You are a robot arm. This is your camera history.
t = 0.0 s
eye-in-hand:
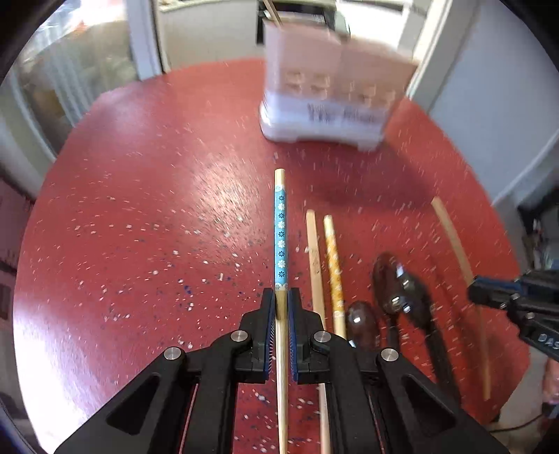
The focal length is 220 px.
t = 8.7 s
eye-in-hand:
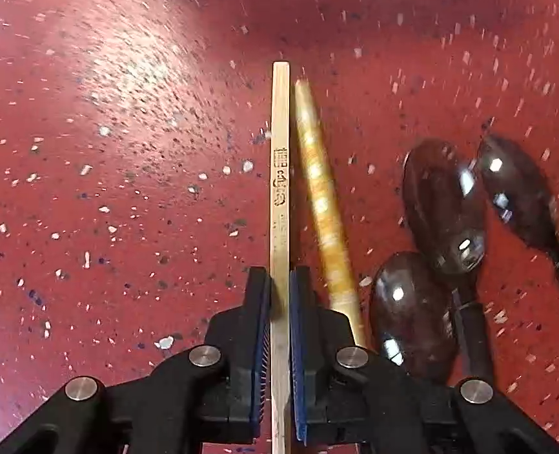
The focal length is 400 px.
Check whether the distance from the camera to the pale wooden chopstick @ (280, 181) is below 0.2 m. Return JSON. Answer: {"estimate": true}
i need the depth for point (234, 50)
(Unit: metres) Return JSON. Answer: {"estimate_m": 0.129}
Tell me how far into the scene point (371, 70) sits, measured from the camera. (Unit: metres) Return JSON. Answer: {"estimate_m": 0.128}
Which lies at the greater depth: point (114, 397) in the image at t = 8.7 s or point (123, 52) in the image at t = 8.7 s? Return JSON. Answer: {"estimate": "point (123, 52) in the image at t = 8.7 s"}
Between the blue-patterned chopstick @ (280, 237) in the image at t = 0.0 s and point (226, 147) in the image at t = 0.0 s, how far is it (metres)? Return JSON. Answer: {"estimate_m": 0.151}
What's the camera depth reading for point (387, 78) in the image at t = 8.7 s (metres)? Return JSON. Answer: {"estimate_m": 0.128}
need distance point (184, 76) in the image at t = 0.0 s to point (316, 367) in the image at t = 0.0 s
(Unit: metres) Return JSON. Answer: {"estimate_m": 0.525}
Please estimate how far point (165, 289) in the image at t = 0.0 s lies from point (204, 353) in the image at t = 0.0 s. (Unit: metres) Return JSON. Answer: {"estimate_m": 0.099}
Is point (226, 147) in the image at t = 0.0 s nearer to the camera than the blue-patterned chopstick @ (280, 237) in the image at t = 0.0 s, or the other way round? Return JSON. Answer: {"estimate": "blue-patterned chopstick @ (280, 237) in the image at t = 0.0 s"}
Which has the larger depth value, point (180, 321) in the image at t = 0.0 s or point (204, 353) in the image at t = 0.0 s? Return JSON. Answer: {"estimate": "point (180, 321) in the image at t = 0.0 s"}
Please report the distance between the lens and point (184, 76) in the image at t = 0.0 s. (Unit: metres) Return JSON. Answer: {"estimate_m": 0.330}
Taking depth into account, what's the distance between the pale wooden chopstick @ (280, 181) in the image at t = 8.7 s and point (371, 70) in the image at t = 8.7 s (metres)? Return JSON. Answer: {"estimate_m": 0.054}
